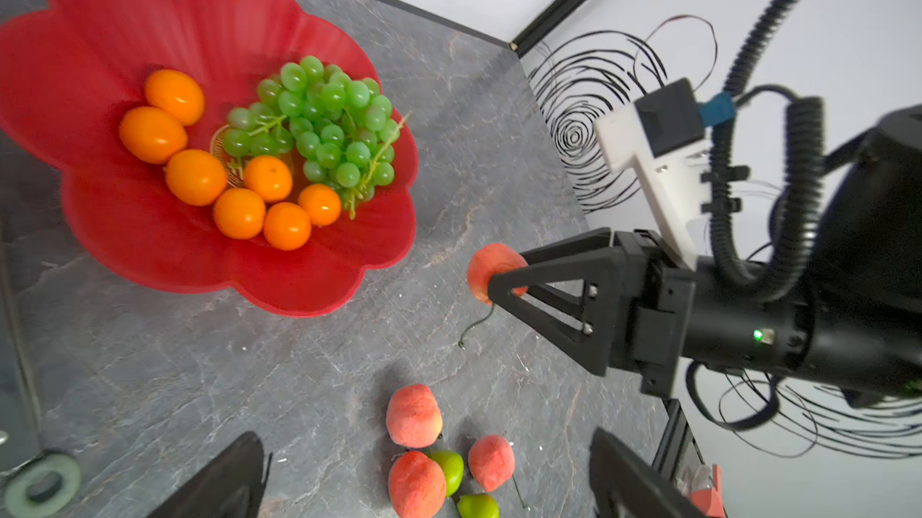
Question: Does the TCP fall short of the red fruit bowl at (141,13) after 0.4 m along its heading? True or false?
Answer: False.

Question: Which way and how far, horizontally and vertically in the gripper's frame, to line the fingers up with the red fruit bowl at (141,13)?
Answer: Left 18.2 cm, up 11.3 cm.

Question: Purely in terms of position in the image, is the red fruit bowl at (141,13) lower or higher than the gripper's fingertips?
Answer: Higher.

